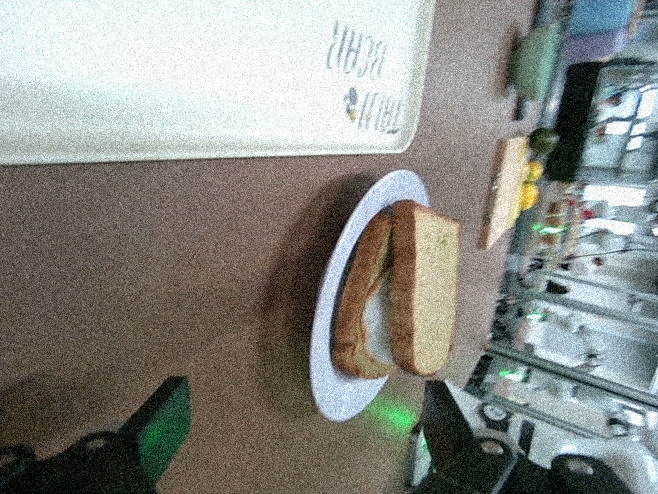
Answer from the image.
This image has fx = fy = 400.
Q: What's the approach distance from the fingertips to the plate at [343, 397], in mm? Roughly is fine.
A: ~163 millimeters.
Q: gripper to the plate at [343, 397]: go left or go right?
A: Right.
